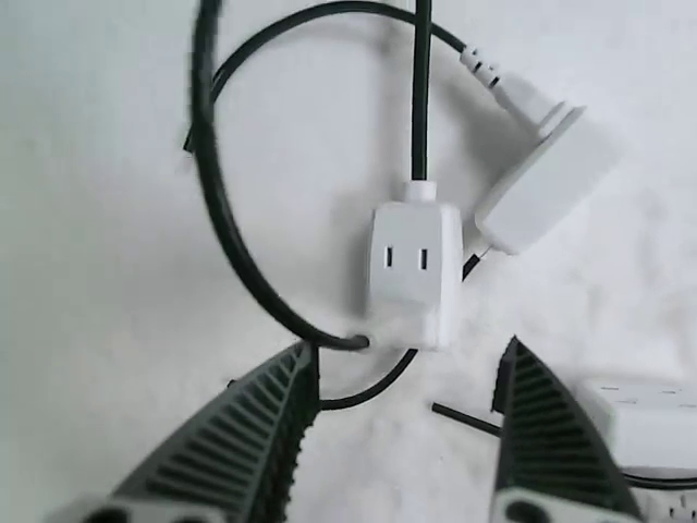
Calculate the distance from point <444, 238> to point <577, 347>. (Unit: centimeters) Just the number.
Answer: 7.5
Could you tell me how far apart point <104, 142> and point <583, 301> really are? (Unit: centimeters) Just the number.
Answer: 20.0
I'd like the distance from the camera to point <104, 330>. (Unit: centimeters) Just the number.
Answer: 21.4
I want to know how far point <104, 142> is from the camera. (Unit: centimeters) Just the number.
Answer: 20.2
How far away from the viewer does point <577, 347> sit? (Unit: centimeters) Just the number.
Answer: 19.0
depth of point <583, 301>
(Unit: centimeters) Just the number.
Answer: 18.7
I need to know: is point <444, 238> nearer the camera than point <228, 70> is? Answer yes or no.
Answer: yes
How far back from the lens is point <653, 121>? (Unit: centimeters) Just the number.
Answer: 17.5
